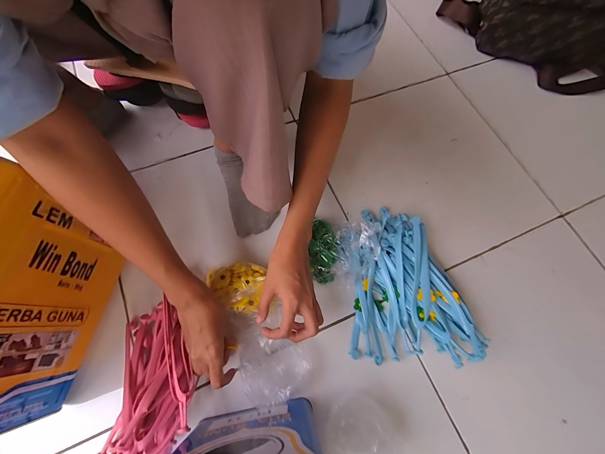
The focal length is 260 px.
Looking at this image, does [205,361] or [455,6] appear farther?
[455,6]

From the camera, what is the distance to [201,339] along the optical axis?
1.092 feet

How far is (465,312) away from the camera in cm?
36.5

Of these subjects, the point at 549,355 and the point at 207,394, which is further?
the point at 549,355

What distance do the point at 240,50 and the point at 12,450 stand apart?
0.903 m

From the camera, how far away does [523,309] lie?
0.656m

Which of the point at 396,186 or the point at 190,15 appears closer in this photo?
the point at 190,15

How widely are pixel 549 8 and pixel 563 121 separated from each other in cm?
22.4

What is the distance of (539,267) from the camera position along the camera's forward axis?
588 mm

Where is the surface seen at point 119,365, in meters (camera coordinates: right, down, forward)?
(-0.278, 0.210, 0.400)

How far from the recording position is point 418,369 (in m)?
0.411

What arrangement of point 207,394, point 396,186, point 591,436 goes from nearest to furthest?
point 207,394 < point 396,186 < point 591,436

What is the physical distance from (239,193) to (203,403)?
323 mm

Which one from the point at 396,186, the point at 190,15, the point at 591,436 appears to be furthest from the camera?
the point at 591,436

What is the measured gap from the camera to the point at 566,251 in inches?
20.66

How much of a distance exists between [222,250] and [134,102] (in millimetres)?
366

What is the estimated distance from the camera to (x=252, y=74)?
0.616 ft

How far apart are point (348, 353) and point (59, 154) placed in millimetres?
425

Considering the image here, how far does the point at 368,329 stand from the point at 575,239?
0.448 metres

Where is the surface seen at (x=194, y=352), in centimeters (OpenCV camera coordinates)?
(-13.6, 15.8, 33.1)

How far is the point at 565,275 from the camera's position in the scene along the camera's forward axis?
0.548 meters

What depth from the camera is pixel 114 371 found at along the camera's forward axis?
15.62 inches

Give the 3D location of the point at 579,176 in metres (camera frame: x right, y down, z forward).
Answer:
(0.569, -0.104, 0.541)
